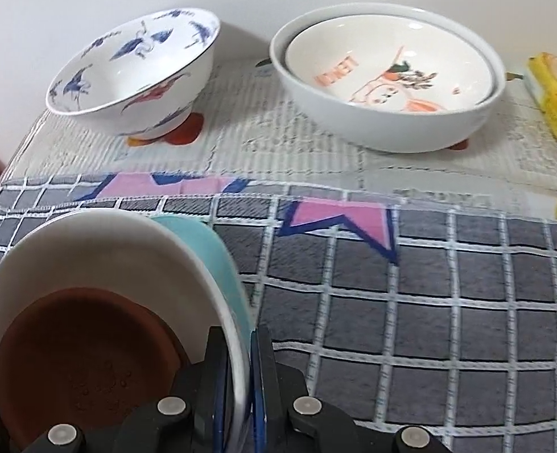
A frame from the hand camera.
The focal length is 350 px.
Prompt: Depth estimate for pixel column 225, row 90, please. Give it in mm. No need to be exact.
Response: Estimated at 353mm.

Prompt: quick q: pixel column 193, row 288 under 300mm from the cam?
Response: Yes.

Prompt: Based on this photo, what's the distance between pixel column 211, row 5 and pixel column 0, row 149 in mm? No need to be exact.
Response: I get 522mm.

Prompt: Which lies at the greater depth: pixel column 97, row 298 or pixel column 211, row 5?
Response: I'd go with pixel column 211, row 5.

